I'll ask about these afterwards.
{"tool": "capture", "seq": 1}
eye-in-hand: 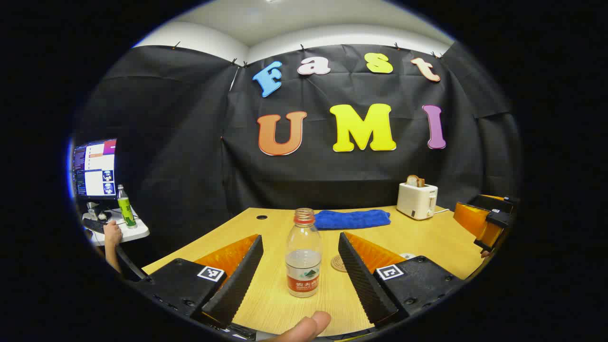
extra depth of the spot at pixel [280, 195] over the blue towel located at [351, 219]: 24 cm
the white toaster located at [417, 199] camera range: 51 cm
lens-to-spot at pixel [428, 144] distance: 65 cm
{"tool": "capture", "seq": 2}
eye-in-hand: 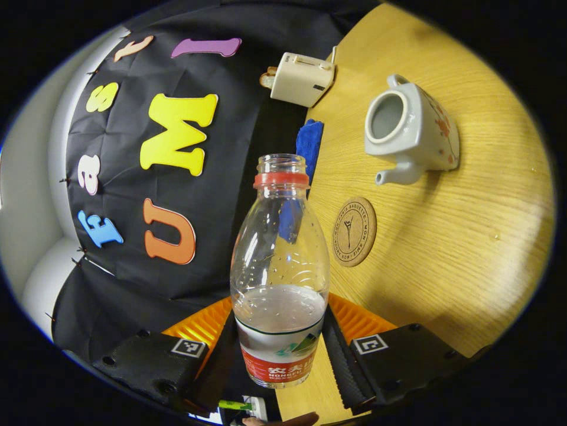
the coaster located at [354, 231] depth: 23 cm
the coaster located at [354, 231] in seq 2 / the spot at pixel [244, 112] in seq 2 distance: 57 cm
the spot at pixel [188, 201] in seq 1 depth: 63 cm
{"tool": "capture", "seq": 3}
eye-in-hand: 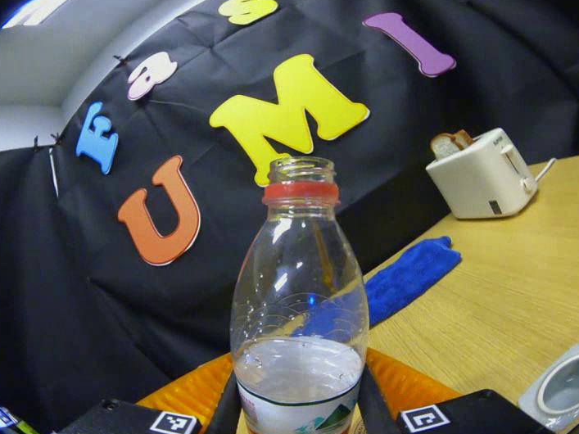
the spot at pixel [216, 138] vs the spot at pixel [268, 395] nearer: the spot at pixel [268, 395]
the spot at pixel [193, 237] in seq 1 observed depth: 62 cm
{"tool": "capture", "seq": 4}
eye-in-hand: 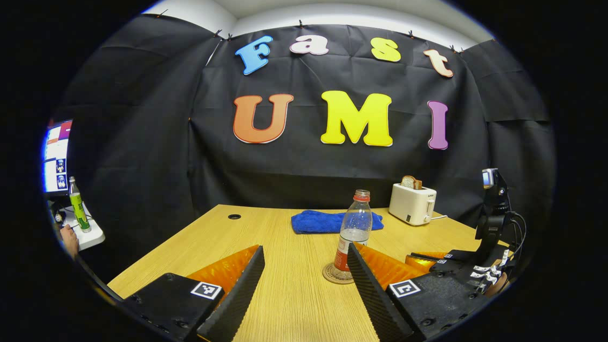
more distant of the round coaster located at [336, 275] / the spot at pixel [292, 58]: the spot at pixel [292, 58]
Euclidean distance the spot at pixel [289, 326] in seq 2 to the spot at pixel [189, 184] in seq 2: 65 cm
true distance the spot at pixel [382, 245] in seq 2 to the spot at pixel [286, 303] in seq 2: 14 cm
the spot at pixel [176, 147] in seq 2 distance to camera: 56 cm
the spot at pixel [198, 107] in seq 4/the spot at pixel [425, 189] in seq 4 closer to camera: the spot at pixel [425, 189] in seq 4
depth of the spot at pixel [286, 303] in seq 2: 9 cm
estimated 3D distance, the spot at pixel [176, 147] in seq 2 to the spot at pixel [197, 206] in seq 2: 26 cm
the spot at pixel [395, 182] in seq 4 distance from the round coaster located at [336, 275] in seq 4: 63 cm
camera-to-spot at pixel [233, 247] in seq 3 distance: 62 cm
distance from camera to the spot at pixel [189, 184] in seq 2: 61 cm
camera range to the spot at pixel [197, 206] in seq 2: 63 cm
